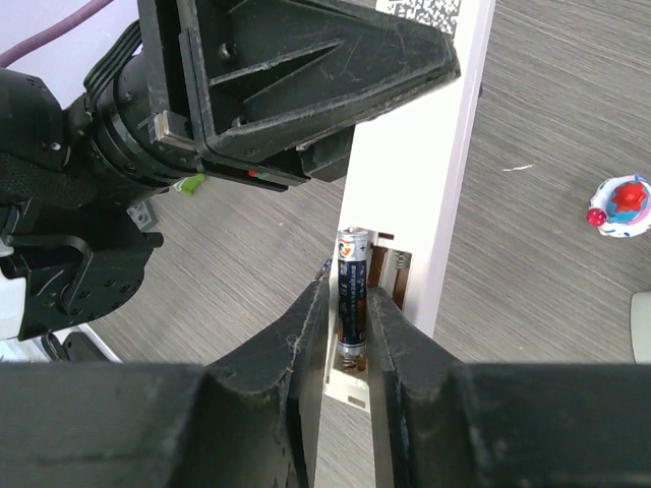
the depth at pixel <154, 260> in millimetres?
482 mm

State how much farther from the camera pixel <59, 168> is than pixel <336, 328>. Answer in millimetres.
49 mm

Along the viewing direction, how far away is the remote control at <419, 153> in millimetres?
135 mm

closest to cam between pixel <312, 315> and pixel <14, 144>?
pixel <312, 315>

